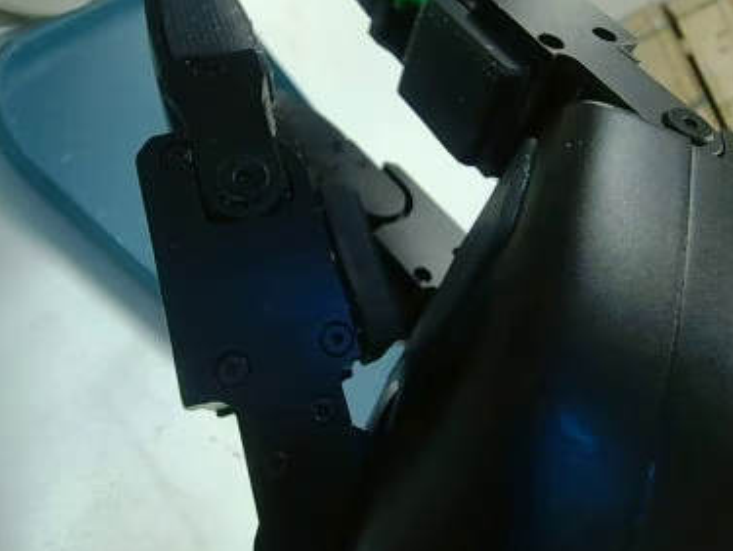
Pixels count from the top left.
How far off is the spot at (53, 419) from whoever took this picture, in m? 0.17
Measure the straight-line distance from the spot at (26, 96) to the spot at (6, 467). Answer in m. 0.12
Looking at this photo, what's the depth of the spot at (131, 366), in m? 0.20
